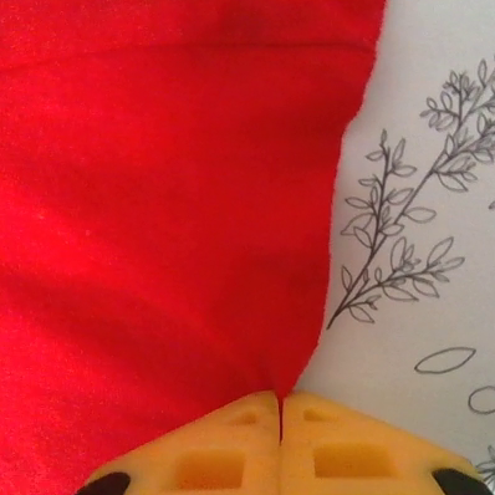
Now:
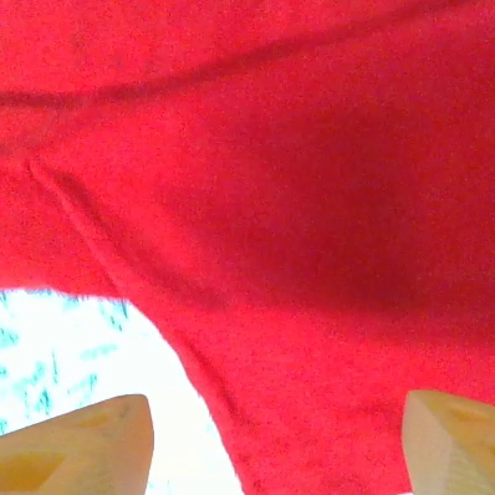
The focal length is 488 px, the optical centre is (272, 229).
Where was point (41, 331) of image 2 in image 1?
out of view
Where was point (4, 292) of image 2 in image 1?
out of view
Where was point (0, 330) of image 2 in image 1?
out of view
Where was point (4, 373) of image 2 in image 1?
out of view
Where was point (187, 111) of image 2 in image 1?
out of view
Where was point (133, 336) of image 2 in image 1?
out of view
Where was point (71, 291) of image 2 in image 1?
out of view
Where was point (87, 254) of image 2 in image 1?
out of view
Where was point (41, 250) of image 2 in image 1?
out of view
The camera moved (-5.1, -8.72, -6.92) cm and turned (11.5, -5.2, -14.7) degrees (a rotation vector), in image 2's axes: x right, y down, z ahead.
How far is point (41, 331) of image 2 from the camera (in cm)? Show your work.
In image 1: out of view, so can't triangulate
Estimated depth: about 18.4 cm
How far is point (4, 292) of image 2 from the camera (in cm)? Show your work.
In image 1: out of view, so can't triangulate
Estimated depth: about 18.7 cm
